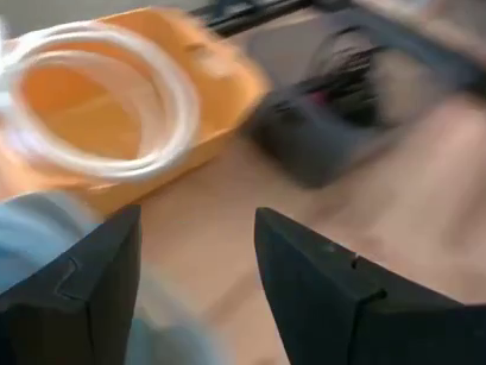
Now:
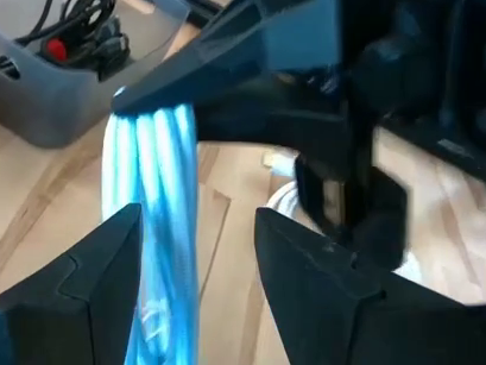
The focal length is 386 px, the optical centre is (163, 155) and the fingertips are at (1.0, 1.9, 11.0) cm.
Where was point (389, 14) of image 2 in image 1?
out of view
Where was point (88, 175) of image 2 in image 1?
[340, 220]
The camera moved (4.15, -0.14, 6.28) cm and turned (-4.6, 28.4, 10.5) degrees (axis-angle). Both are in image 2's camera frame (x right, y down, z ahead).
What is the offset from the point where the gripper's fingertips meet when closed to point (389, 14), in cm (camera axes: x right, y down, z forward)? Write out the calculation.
In image 1: out of view, so can't triangulate
Depth by eye ≈ 12.4 cm
Right of the camera = (x − centre x) × depth / focal length = (389 − 163) × 12.4 / 386 = 7.3 cm
Down from the camera = (y − centre y) × depth / focal length = (14 − 155) × 12.4 / 386 = -4.5 cm
Offset = (right, down, depth) − fingertips = (7.3, -4.5, 12.4) − (1.0, 1.9, 11.0) = (6.3, -6.4, 1.4) cm
Between the fingers? no
